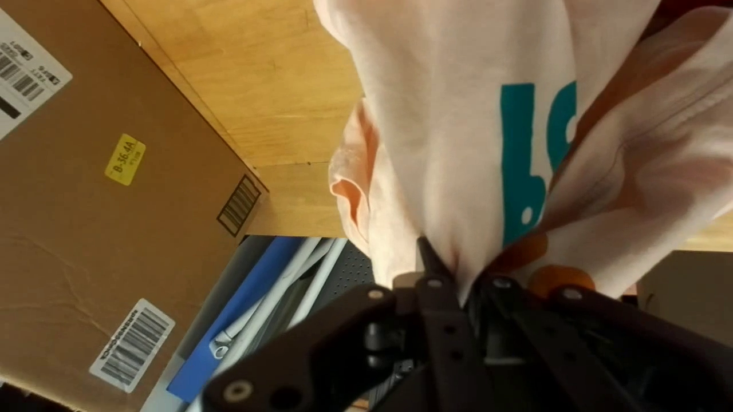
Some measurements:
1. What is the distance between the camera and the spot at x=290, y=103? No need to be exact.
It's about 17 in away.
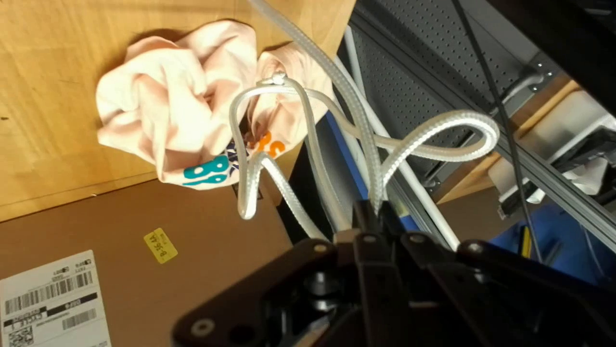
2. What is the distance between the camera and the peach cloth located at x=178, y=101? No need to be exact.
It's about 15 in away.
